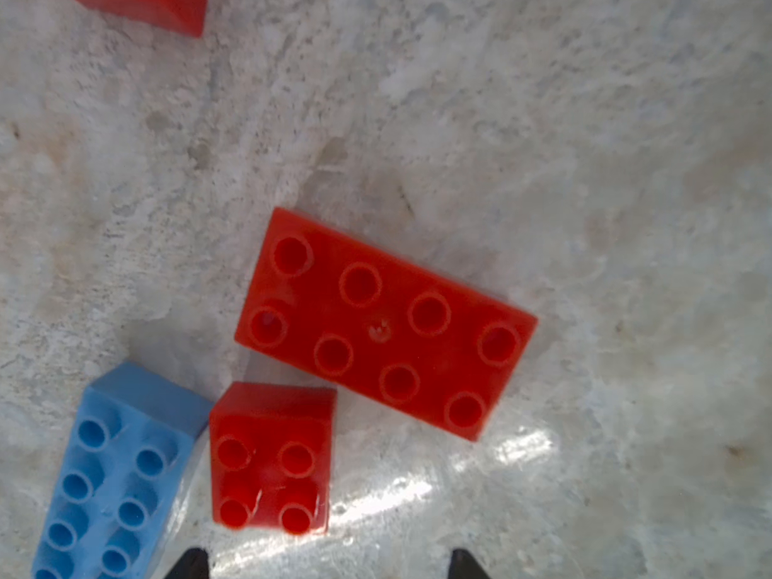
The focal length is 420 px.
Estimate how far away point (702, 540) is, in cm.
12.5
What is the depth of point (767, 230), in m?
0.103
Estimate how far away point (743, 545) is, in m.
0.124
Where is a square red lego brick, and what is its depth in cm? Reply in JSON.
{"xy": [270, 422], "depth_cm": 10.5}
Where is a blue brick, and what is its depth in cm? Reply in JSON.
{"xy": [140, 419], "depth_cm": 11.1}
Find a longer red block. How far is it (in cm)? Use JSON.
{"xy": [358, 317], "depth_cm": 9.7}
